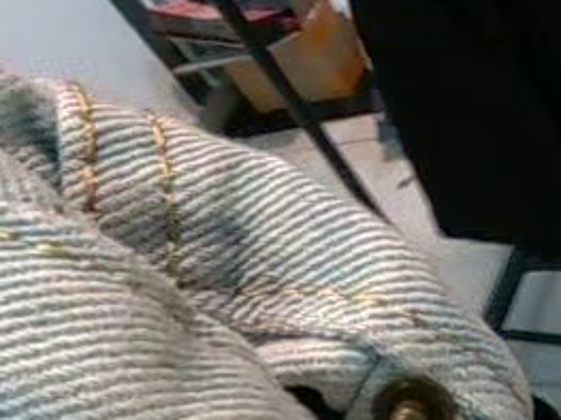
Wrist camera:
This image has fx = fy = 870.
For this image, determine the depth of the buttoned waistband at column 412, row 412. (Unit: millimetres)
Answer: The buttoned waistband at column 412, row 412 sits about 74 millimetres away.
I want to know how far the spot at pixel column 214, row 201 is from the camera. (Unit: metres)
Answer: Depth: 0.083 metres.
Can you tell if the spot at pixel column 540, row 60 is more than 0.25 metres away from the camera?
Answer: yes
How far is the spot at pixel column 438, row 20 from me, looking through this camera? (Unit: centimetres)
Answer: Somewhere near 54.6 centimetres.
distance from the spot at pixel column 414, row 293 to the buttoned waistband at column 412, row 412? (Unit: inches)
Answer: 0.4 inches or so.
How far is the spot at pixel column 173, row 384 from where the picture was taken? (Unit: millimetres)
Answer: 67 millimetres or so.
